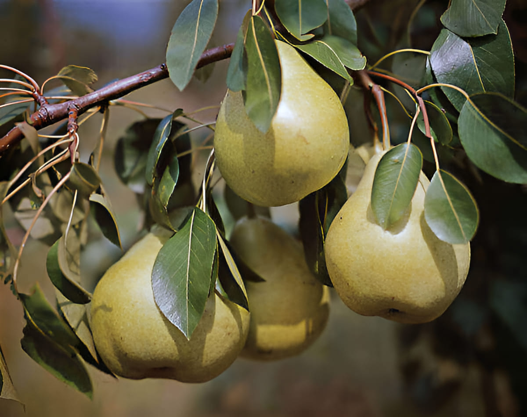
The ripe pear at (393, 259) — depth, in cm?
about 31.7cm
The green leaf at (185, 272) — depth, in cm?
about 33.5cm
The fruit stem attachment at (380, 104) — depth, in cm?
about 36.2cm
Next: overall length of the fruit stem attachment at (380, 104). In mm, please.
about 46mm
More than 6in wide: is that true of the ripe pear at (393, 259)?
no
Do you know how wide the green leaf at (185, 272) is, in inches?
about 1.1in
